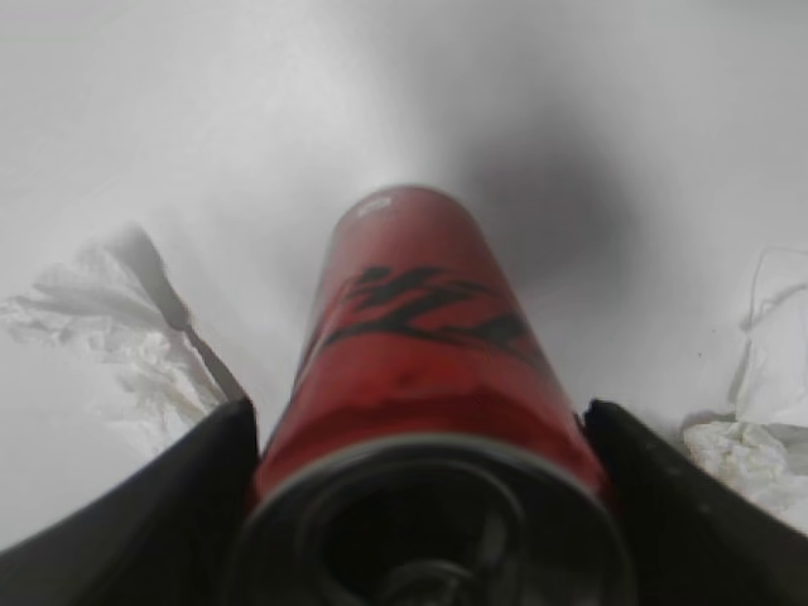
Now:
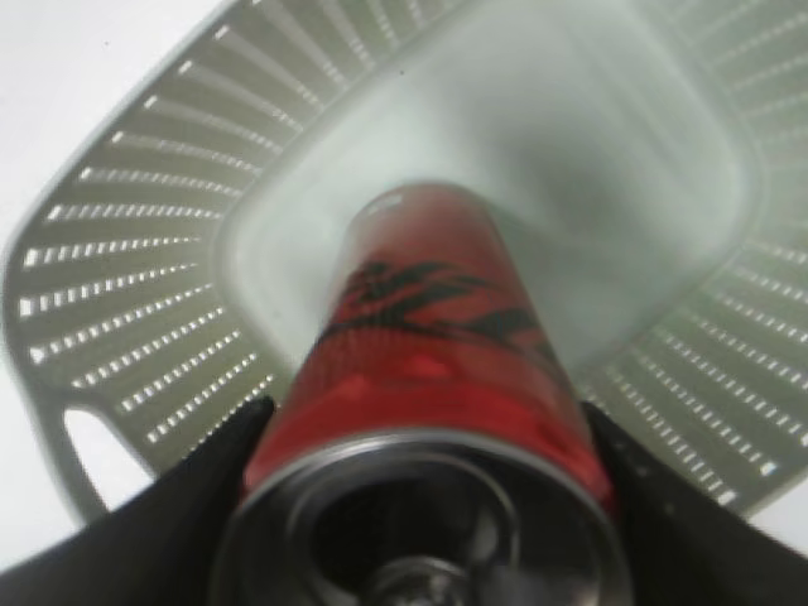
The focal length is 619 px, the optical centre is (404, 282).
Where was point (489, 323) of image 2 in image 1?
on the gripper
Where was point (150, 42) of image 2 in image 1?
out of view
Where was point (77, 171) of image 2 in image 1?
out of view
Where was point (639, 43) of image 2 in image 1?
out of view
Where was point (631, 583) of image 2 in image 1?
on the gripper
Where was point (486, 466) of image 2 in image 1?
on the gripper
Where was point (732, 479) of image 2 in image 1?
out of view
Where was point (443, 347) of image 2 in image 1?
moved
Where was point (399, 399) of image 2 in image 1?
moved
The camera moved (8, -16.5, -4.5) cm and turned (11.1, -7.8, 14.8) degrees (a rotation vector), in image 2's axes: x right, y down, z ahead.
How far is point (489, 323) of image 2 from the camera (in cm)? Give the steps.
In image 1: it moves with the camera, so can't triangulate
Depth ≈ 10.5 cm
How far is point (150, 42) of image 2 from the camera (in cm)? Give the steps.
In image 1: out of view, so can't triangulate
Depth ≈ 22.0 cm
